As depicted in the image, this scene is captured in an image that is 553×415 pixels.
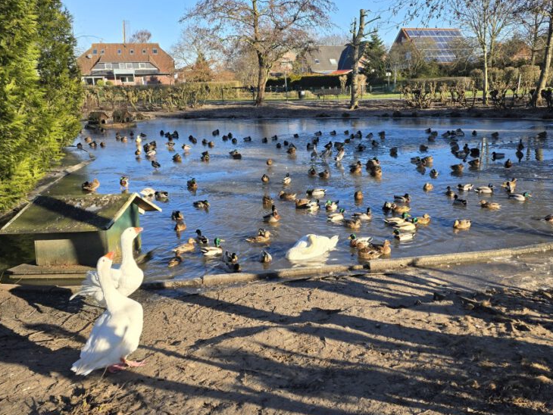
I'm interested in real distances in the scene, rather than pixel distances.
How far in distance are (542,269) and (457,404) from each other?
4366 millimetres

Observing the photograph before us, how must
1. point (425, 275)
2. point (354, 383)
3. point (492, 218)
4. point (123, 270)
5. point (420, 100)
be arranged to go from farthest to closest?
point (420, 100)
point (492, 218)
point (425, 275)
point (123, 270)
point (354, 383)

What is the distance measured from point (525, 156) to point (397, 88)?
3930 cm

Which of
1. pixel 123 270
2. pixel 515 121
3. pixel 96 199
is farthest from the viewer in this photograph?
pixel 515 121

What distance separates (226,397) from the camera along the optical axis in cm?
462

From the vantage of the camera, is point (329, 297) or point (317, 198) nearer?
point (329, 297)

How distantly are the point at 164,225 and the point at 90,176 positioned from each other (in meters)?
8.48

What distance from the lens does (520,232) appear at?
33.3ft

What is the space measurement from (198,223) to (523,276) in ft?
24.2

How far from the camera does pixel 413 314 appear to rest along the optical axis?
19.5 feet

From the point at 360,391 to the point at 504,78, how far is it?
163 feet

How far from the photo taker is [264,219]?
11922 mm

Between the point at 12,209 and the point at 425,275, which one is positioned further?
the point at 12,209

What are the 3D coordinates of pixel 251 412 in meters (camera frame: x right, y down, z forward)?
(-0.21, 1.75, 4.37)

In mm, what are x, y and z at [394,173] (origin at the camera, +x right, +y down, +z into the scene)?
(4239, -1243, 17666)

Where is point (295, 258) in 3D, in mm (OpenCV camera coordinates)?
(350, 923, 9142)

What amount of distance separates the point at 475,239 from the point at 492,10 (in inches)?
1448

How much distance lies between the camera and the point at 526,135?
25942 mm

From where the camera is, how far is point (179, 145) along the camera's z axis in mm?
26710

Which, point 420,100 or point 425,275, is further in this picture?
point 420,100

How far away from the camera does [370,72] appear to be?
60751mm

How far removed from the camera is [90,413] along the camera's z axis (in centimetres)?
457

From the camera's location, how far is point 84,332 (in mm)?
6273
